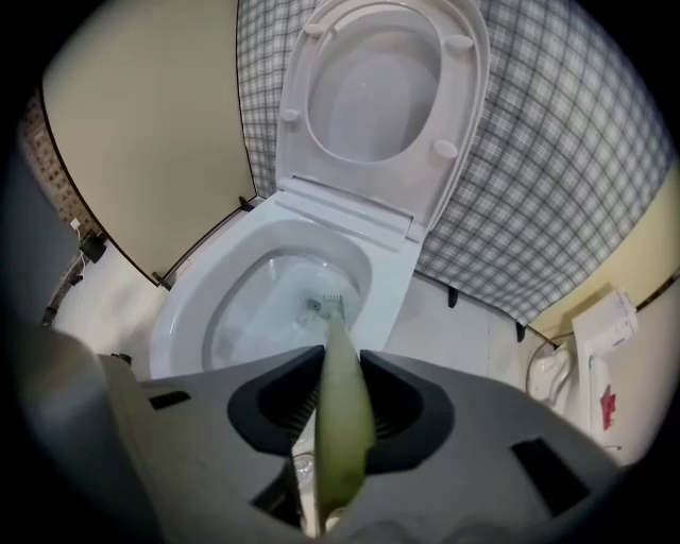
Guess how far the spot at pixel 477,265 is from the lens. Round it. 0.57 metres
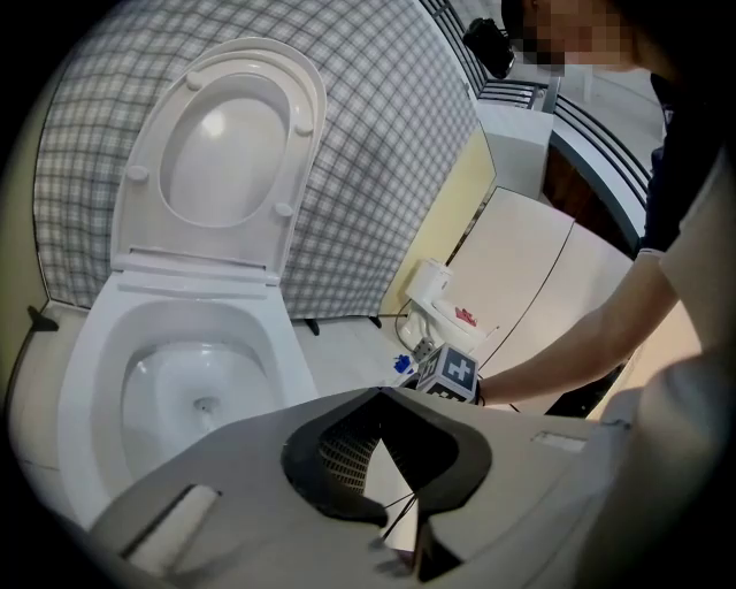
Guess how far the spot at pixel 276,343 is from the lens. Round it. 0.26 metres
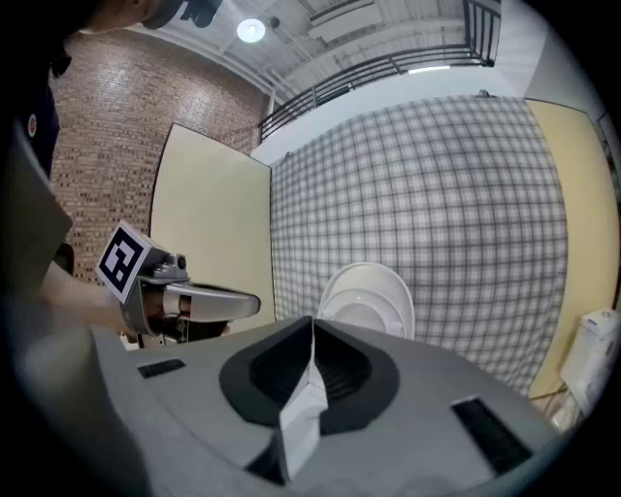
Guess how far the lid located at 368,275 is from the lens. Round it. 0.50 metres
